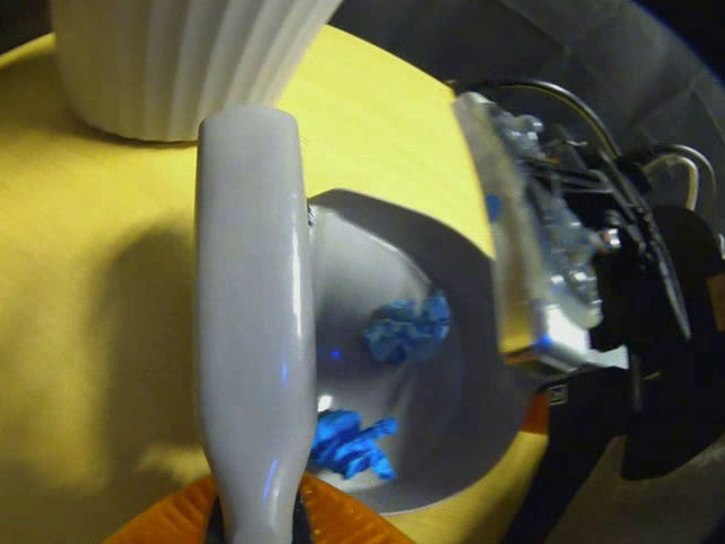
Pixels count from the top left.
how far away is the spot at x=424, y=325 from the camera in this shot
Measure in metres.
0.207 m.

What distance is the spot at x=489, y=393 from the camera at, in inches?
8.8 in.

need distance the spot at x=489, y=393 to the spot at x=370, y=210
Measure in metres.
0.164 m.

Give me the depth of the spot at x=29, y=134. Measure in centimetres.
16.1 cm.

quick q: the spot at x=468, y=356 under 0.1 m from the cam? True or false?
False.

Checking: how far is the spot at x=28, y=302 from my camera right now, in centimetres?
13.0 cm.

